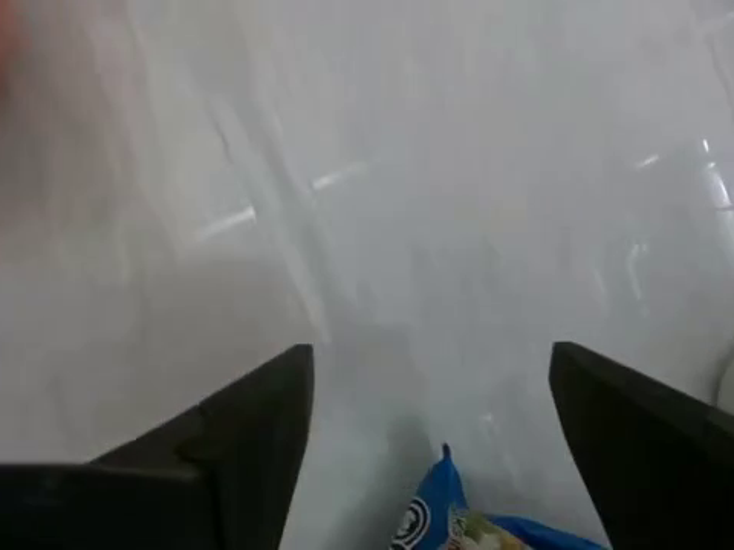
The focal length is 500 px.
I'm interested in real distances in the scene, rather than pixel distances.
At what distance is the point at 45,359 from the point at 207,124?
7.1cm

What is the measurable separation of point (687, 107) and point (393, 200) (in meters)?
0.125

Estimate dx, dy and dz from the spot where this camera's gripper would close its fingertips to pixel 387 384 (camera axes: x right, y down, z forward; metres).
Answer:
(-0.008, 0.013, 0.034)

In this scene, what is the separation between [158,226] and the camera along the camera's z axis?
0.128 m

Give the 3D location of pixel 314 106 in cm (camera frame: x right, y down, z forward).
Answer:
(-1.5, -4.8, 14.2)

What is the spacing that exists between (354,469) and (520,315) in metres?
0.070

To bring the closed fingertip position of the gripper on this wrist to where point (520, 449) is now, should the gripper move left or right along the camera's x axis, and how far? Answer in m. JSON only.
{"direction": "right", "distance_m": 0.034}

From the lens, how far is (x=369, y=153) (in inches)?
5.73

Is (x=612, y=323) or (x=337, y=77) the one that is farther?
(x=612, y=323)

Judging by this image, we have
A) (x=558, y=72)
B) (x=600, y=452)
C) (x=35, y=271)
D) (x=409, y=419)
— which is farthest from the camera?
(x=558, y=72)

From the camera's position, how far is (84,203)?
0.124m

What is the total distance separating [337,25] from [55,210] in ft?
0.299

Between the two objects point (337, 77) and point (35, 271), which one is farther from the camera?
point (337, 77)

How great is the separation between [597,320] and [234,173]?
12.5 centimetres

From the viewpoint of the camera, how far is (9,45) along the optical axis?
0.120m

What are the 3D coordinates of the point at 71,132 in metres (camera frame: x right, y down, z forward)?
(-0.073, -0.035, 0.124)

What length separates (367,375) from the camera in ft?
0.464

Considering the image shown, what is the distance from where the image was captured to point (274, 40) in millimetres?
140

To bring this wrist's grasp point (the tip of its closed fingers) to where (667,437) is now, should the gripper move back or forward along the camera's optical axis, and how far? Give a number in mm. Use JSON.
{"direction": "back", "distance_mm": 42}

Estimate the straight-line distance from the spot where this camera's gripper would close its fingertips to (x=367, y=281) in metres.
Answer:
0.041

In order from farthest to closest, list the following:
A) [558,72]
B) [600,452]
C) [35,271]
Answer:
[558,72] > [35,271] > [600,452]

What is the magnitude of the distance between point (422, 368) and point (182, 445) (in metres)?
0.093

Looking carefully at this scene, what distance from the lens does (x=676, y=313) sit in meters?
0.174

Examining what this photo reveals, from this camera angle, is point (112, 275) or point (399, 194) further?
point (399, 194)

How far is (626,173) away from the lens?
171 mm

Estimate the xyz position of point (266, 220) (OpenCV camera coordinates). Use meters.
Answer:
(-0.027, -0.015, 0.136)

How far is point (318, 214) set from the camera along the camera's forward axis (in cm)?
14.0
